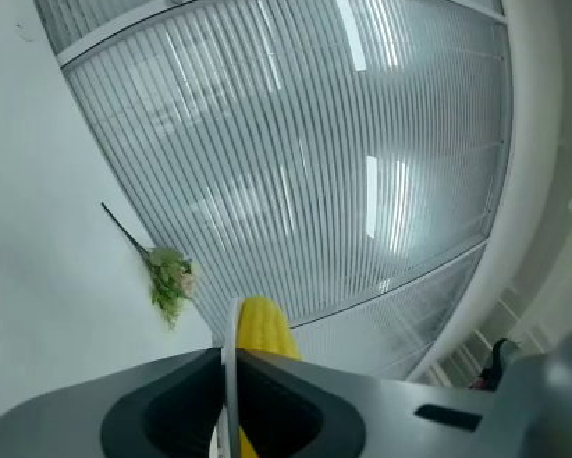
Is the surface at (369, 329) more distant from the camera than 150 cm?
No
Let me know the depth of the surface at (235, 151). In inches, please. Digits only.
18.9
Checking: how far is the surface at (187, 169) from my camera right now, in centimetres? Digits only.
45.4
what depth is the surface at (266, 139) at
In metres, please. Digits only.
0.489
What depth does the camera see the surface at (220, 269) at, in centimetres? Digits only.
61.8
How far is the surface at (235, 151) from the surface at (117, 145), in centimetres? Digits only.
28.0
